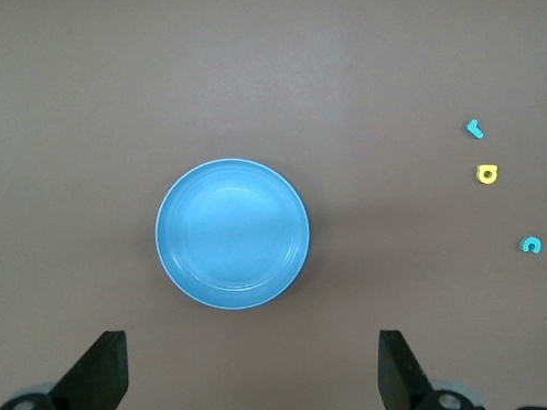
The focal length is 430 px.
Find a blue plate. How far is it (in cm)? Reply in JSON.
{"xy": [232, 227], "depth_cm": 57.1}
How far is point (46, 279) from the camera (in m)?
0.578
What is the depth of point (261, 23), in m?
0.552
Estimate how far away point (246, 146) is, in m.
0.566
